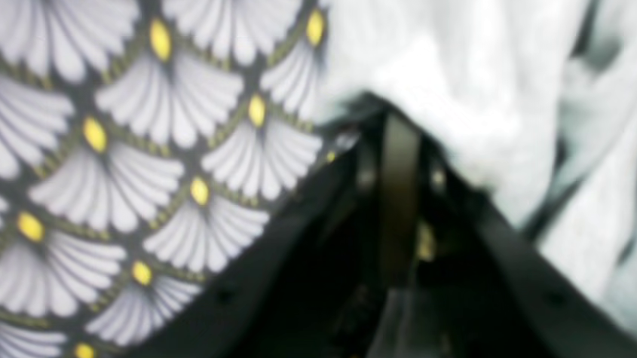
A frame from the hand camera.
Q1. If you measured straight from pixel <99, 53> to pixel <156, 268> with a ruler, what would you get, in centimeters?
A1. 5.6cm

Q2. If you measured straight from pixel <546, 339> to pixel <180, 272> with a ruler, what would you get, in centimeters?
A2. 9.7cm

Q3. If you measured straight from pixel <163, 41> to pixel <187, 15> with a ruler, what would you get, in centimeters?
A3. 0.9cm

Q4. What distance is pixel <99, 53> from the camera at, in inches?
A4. 3.9in

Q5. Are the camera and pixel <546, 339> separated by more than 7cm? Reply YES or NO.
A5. NO

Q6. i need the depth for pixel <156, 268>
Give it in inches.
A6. 4.7in

